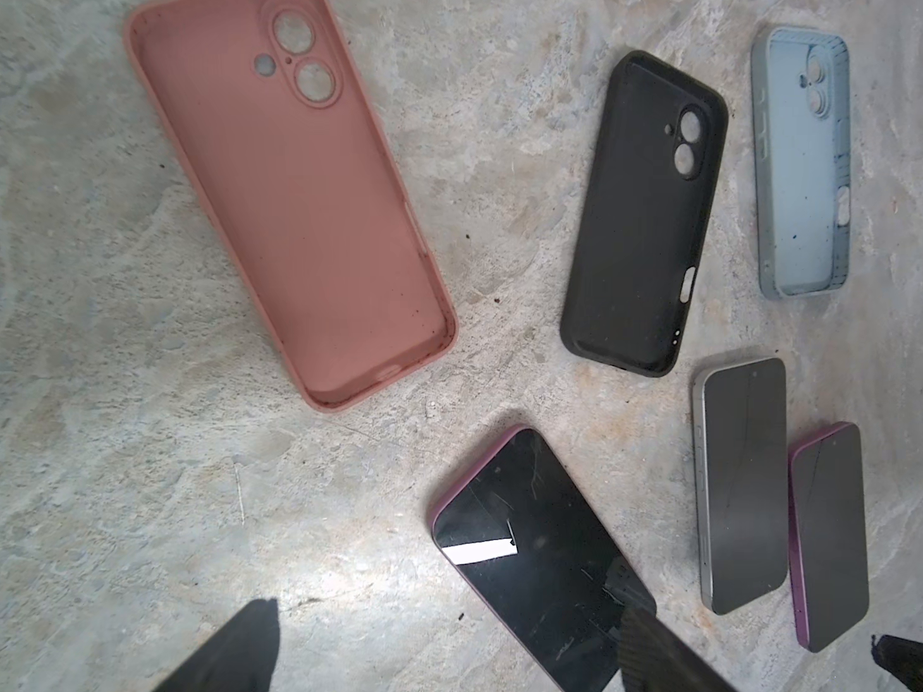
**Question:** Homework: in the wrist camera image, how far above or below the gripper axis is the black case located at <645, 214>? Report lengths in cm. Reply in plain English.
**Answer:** Shift 5.9 centimetres up to line up.

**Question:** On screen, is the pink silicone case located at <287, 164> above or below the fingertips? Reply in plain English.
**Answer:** In the 2D image, the pink silicone case located at <287, 164> is above the fingertips.

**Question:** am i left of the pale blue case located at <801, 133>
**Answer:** yes

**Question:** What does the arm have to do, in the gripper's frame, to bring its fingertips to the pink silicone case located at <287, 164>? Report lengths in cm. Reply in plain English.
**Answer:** Move 6.3 centimetres to the left, 8.3 centimetres up and 12.8 centimetres forward.

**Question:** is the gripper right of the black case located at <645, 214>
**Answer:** no

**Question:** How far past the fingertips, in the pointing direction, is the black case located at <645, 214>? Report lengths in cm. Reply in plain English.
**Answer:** 18.2 centimetres or so.

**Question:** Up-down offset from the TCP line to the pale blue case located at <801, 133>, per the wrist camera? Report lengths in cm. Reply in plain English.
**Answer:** 9.8 centimetres up relative to the gripper axis.

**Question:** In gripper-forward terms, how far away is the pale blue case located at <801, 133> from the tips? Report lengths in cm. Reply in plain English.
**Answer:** The pale blue case located at <801, 133>: 24.2 centimetres.

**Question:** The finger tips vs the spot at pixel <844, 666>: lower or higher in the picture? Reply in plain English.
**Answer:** In the picture, the finger tips appear higher than the spot at pixel <844, 666>.

